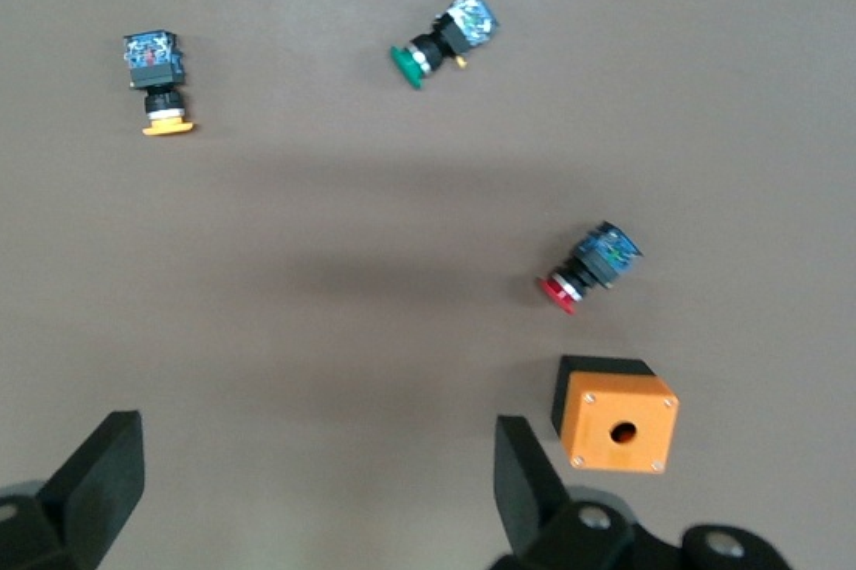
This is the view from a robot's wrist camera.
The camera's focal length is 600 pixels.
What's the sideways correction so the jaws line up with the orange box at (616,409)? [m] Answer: right 0.22
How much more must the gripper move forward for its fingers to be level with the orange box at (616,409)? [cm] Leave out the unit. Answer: 30
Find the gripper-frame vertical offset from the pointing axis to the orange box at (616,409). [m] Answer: down 0.14
